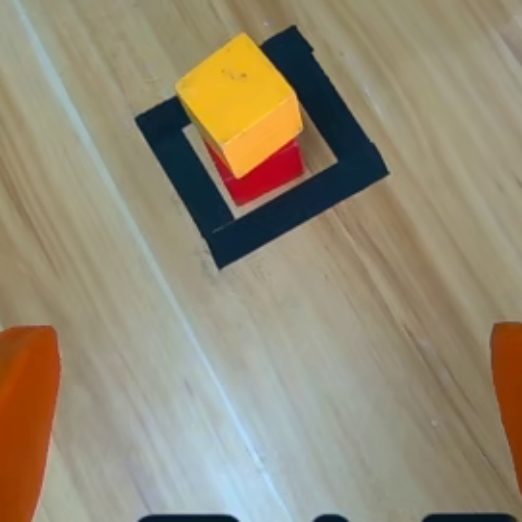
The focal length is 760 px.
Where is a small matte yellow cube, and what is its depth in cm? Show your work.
Pixel: (239, 101)
Opposite edges: (207, 60), (276, 151)
Size in the image = √((276 − 207)² + (151 − 60)²) = 114 px
Actual size ≈ 5.0 cm
Distance = focal length × actual size ÷ size in the image = 760 × 5.0 ÷ 114 = 33.3 cm
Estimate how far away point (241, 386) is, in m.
0.384
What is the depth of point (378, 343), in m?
0.376
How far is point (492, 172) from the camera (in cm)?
38.3
